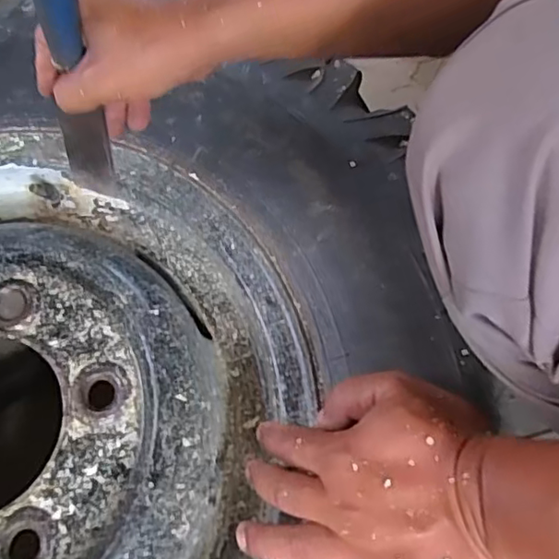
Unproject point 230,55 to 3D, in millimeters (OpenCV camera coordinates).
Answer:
(-29, -130, 326)

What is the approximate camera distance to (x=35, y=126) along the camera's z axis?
0.455 m

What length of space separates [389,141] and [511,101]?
265mm

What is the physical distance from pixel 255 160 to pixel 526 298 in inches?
10.21

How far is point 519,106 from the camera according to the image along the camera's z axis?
192 millimetres

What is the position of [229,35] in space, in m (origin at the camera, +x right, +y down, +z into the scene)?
(-0.028, -0.135, 0.310)

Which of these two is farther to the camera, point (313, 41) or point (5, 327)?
point (5, 327)

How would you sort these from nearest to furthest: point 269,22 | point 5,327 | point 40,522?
point 269,22 < point 40,522 < point 5,327

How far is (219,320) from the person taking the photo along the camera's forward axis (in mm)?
459

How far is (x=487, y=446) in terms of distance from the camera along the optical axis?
0.312 meters

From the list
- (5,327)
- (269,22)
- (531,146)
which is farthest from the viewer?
(5,327)

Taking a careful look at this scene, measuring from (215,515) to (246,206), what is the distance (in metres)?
0.207

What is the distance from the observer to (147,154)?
0.456 meters

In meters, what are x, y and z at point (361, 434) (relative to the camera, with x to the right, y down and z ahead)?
(0.040, 0.078, 0.334)

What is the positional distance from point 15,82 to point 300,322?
300 millimetres

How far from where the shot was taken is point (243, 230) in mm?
438

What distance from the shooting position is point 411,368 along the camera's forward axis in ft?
1.238

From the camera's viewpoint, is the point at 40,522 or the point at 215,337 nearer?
the point at 40,522

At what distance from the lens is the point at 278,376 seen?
411 mm

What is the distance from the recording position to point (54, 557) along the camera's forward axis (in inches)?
14.63

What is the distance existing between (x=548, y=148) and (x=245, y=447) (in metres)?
0.303

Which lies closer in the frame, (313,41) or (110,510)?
(313,41)

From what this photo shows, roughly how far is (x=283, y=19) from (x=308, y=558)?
0.288 metres
